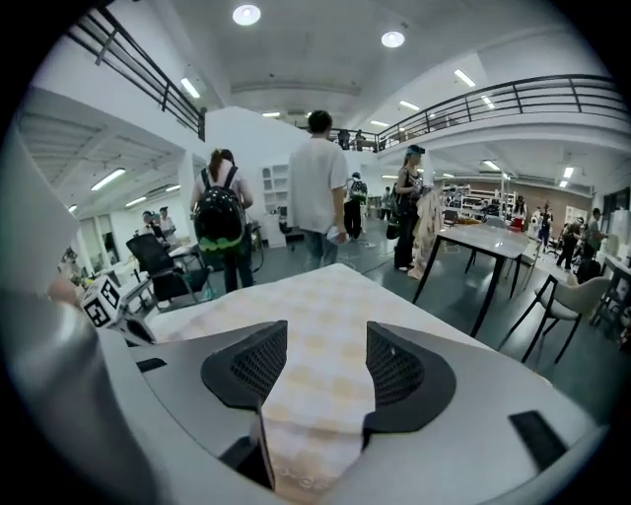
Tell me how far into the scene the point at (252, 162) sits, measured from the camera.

288.8cm

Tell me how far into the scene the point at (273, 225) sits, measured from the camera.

312.1cm

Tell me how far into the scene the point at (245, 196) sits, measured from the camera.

103.0cm

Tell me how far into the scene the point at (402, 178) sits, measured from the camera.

155.3cm

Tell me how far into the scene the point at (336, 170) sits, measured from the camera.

90.6cm

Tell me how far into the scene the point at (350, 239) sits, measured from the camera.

357.3cm

